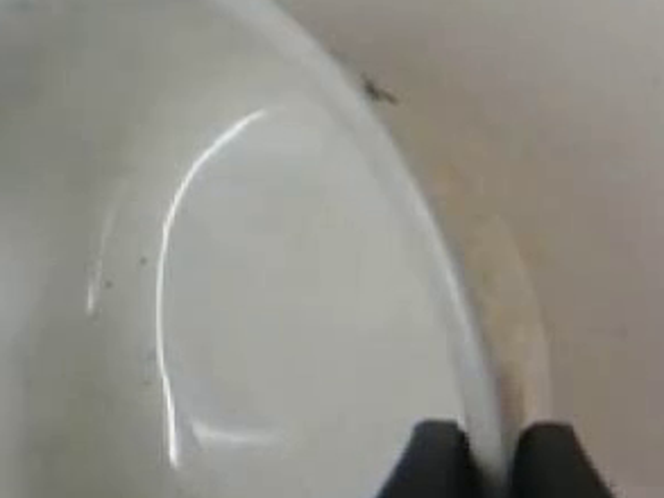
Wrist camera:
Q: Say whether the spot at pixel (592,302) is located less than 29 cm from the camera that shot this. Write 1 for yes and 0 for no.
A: 1
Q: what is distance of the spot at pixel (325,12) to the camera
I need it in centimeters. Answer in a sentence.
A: Measured from the camera, the spot at pixel (325,12) is 18.9 cm away.
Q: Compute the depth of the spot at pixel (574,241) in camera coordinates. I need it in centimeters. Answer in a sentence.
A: From the lens, the spot at pixel (574,241) is about 16.8 cm away.
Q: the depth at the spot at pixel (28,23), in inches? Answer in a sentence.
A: In this image, the depth of the spot at pixel (28,23) is roughly 6.4 in.
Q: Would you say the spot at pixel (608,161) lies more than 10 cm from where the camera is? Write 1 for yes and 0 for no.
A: 1
